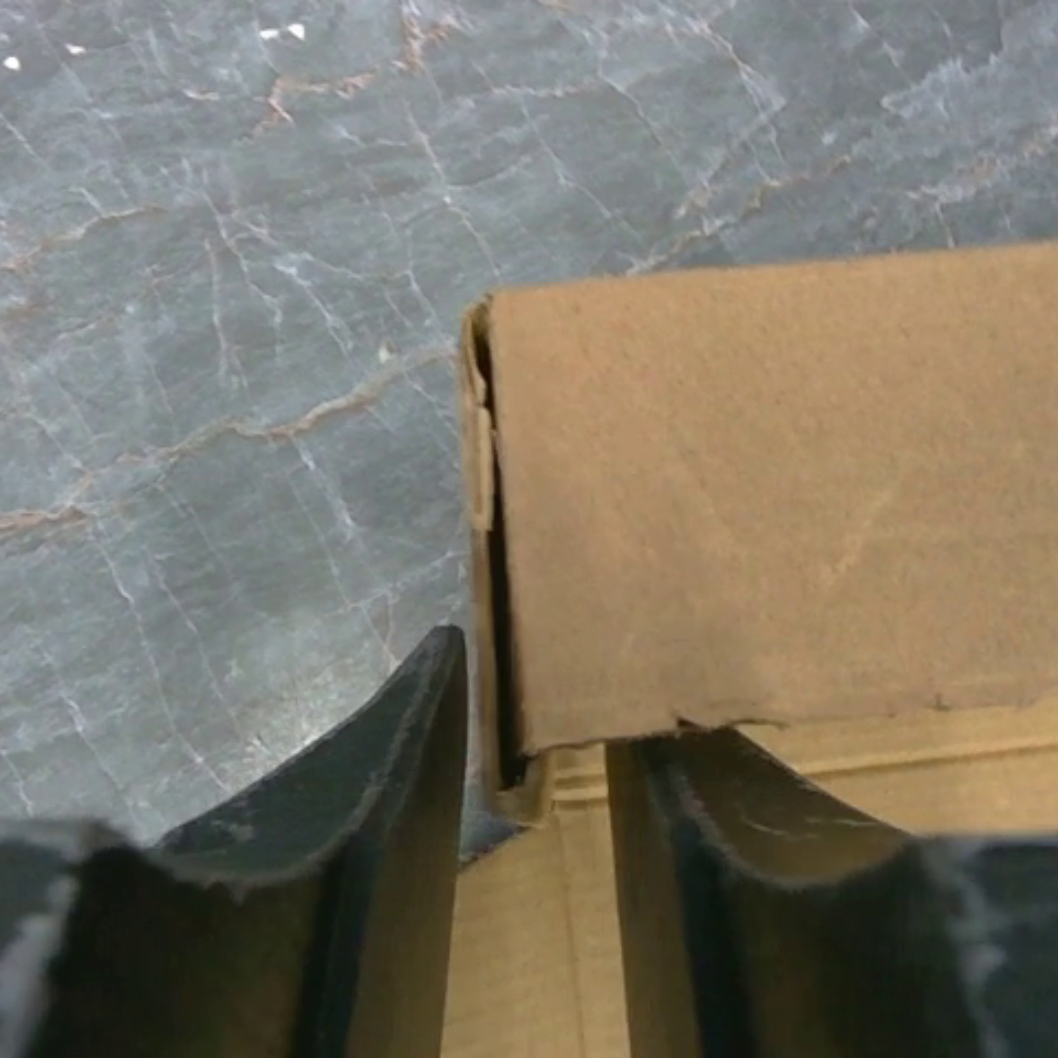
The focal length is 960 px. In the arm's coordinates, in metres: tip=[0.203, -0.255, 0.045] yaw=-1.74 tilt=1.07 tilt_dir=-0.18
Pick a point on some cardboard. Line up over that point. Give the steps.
Cardboard: pixel (962, 479)
Spot straight below the gripper: (533, 650)
Offset right in the picture ≈ 0.043 m
Offset up in the picture ≈ 0.013 m
Picture right, in the arm's axes = (cos(yaw), sin(yaw)) = (cos(-1.74), sin(-1.74)) = (-0.168, -0.986)
Picture up, in the arm's axes = (-sin(yaw), cos(yaw)) = (0.986, -0.168)
Move = offset right · picture right + offset up · picture up = 0.043 · (-0.168, -0.986) + 0.013 · (0.986, -0.168) = (0.006, -0.045) m
Goal = tip + move = (0.203, -0.255) + (0.006, -0.045) = (0.209, -0.300) m
Distance to move = √(0.006² + (-0.045)²) = 0.045 m
Lined up before moving (within 0.02 m)? 0.045 ≥ 0.02, so no
